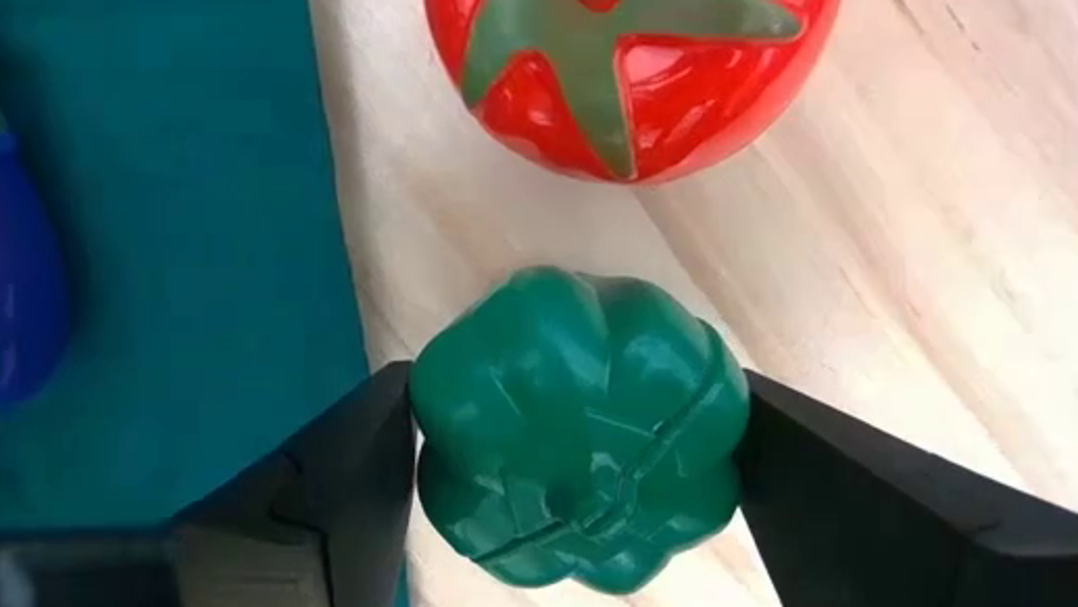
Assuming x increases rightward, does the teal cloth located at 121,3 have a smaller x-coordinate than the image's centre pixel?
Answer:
yes
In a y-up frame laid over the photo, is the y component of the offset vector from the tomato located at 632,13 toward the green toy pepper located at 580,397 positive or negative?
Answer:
negative
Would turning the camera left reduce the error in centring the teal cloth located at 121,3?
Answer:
yes
